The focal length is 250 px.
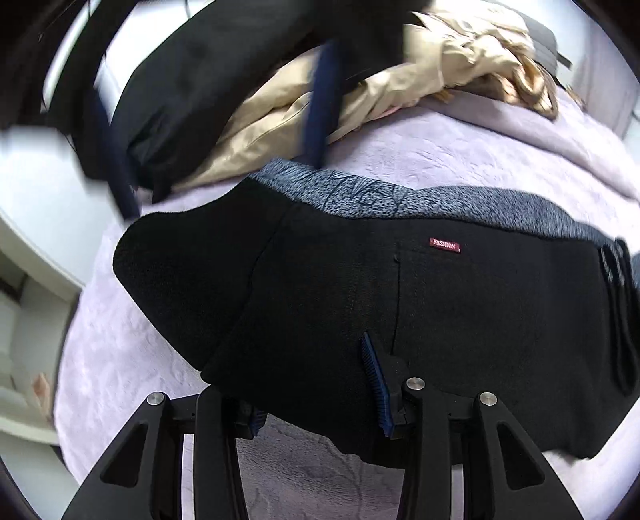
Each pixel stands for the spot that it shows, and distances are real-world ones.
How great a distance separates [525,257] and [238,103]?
26.4cm

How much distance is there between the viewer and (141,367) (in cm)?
12.9

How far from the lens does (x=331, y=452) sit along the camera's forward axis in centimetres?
10.3

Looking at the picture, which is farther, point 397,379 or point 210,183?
point 210,183

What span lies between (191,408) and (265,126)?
20.5 centimetres

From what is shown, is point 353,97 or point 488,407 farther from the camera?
point 353,97

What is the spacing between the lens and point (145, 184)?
0.195 metres

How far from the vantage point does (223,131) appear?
18.9 centimetres

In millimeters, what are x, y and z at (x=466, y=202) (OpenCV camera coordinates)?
(108, -52, 156)

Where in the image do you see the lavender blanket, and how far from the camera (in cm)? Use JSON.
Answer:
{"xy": [420, 152], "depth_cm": 20.6}

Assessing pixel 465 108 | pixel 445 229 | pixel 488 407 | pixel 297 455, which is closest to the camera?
pixel 488 407

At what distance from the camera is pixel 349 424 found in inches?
3.32

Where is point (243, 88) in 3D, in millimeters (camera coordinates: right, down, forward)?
(-68, -160, 163)

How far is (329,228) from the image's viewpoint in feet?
0.504

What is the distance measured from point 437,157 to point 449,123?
0.307 ft

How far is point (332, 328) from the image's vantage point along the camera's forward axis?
116 millimetres

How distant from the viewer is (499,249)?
0.460ft

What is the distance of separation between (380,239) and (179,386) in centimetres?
15.7

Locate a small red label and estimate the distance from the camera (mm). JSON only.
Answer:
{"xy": [445, 245], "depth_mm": 144}
